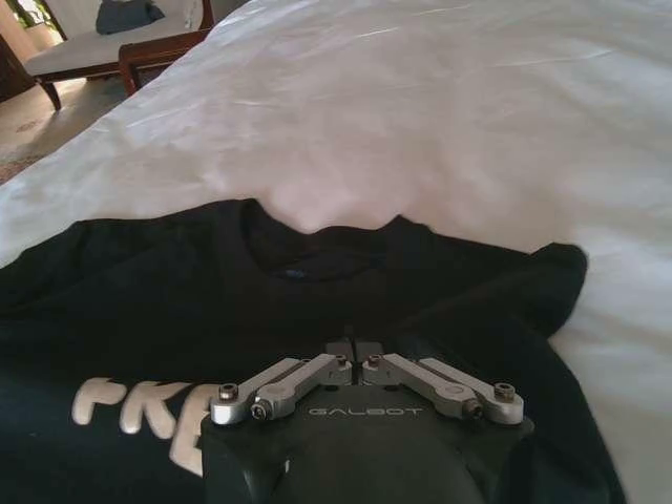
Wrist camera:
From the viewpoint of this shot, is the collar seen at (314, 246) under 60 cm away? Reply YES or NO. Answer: YES.
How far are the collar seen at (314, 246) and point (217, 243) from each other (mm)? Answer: 95 mm.
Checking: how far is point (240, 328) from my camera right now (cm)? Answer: 31.4 cm.
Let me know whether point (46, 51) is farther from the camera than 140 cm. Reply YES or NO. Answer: YES.
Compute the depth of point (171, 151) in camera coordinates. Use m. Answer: 0.547 m.
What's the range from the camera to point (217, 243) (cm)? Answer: 37.8 cm.
